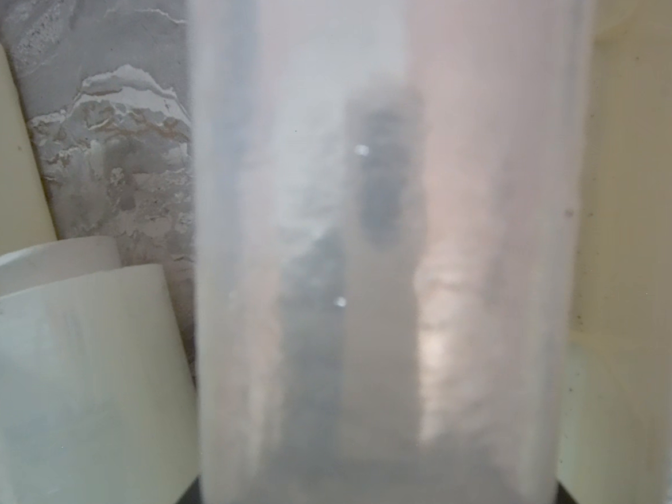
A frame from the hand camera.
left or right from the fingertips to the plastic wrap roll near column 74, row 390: Left.
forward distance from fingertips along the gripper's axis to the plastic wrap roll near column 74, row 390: 1.0 inches.
